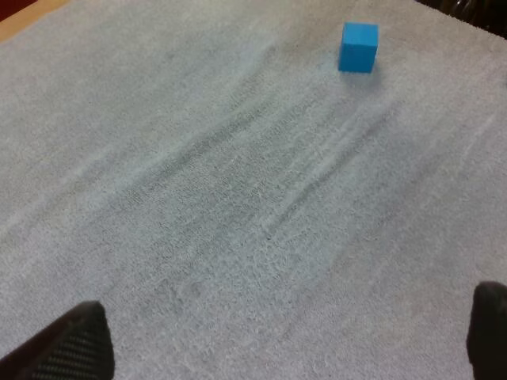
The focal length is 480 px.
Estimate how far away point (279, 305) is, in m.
0.39
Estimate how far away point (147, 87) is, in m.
0.55
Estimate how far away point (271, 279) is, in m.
0.41
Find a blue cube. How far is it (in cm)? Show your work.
Position in the image: (358, 47)
Endpoints: (356, 72), (360, 23)
Apparent span = sqrt((360 - 356)^2 + (72 - 23)^2) = 49 px
Physical span ≈ 5.3 cm
Distance from the camera = focal length * physical span / apparent span = 480 * 5.3 / 49 = 51.9 cm
